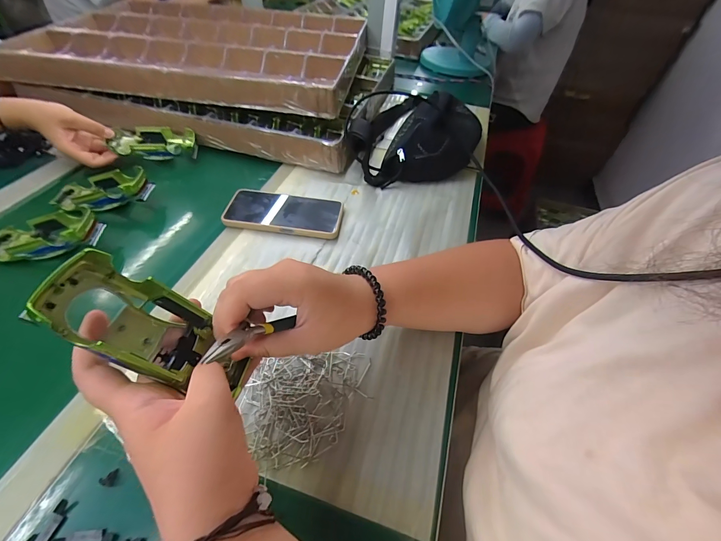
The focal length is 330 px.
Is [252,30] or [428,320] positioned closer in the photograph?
[428,320]

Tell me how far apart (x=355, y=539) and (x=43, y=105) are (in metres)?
0.690

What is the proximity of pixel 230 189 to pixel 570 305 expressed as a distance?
0.572 metres

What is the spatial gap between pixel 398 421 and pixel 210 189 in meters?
0.527

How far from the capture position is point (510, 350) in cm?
33.1

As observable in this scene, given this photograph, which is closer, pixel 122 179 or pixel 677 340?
pixel 677 340

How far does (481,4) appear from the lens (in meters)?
0.880

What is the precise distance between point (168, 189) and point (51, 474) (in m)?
0.455

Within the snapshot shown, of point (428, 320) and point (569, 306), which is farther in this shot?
point (428, 320)

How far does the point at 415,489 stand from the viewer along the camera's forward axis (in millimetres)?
276

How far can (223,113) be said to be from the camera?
614mm

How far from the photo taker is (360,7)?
46.74 inches

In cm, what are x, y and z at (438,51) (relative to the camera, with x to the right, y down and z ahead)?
(23.5, -66.0, 99.3)

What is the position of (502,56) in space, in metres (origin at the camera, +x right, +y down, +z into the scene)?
(0.505, -0.761, 1.171)

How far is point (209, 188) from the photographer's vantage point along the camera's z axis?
0.611 meters

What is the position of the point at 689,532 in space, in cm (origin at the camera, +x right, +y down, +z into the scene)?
(15.8, 12.6, 15.9)

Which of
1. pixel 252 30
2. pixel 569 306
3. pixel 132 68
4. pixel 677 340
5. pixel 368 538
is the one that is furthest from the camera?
pixel 252 30

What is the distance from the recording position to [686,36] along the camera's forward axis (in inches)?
54.93

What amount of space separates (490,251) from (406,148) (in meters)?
0.268

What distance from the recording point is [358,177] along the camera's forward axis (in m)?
0.566

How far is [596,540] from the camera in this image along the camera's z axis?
173mm

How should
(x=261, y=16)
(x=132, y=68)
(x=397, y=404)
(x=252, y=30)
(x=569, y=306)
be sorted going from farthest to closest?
(x=261, y=16) → (x=252, y=30) → (x=132, y=68) → (x=397, y=404) → (x=569, y=306)

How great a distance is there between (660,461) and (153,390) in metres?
0.298
